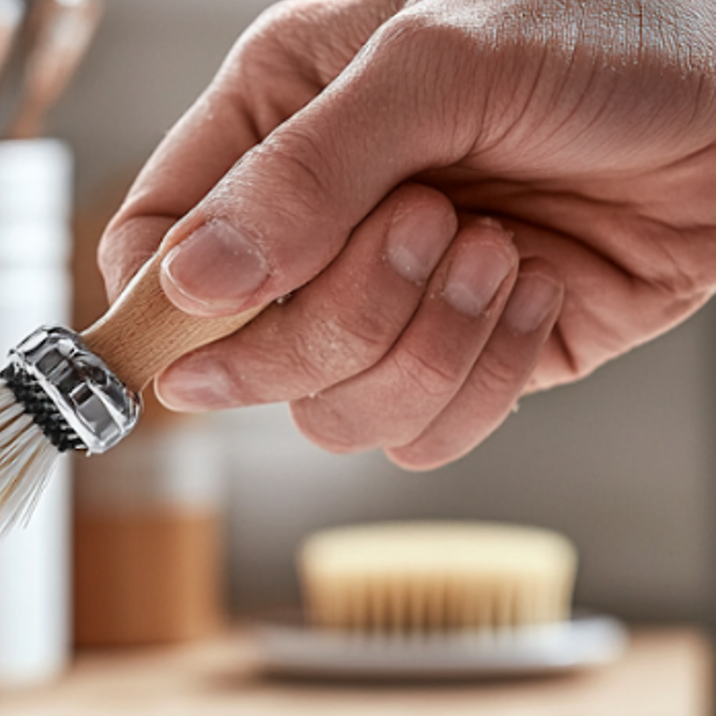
The true length of the white soap dish @ 439,653, not its pixel size, is thirteen centimetres.
The distance between the lens and the white soap dish @ 439,653 is one hundred eighteen centimetres.
